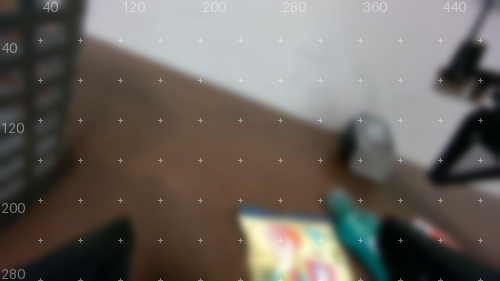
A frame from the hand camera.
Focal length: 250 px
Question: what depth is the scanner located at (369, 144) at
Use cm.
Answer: 48.1

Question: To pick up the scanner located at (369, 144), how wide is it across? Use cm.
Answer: 11.8

